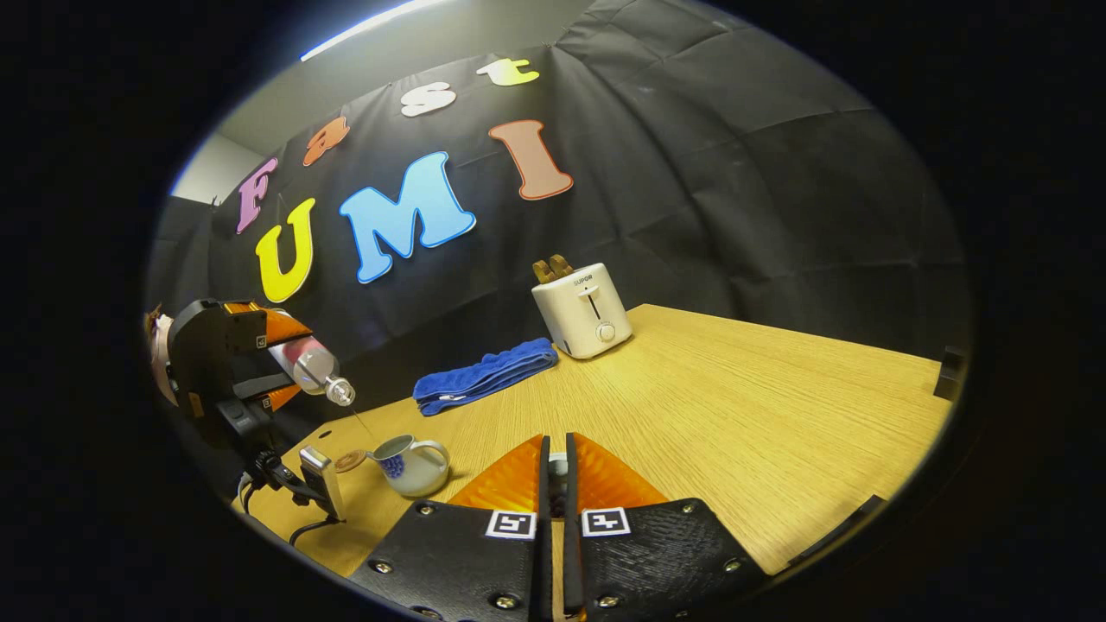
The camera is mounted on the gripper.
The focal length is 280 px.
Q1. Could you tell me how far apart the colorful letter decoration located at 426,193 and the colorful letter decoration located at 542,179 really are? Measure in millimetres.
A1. 323mm

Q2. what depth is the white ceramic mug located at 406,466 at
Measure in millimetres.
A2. 212mm

